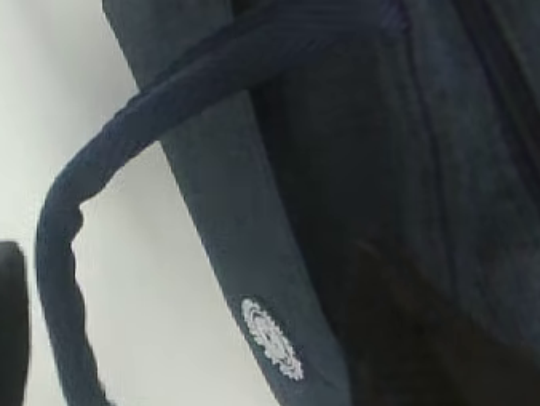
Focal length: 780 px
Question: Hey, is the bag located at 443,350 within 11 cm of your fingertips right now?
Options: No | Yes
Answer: Yes

